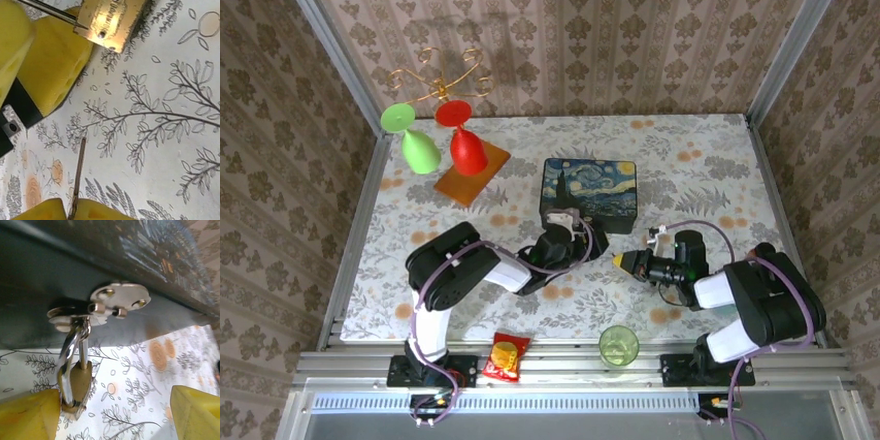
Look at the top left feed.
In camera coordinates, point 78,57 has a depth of 16cm.
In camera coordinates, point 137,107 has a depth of 14cm.
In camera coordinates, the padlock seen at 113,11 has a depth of 13cm.
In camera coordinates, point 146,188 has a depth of 13cm.
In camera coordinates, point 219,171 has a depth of 11cm.
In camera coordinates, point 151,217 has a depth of 13cm.
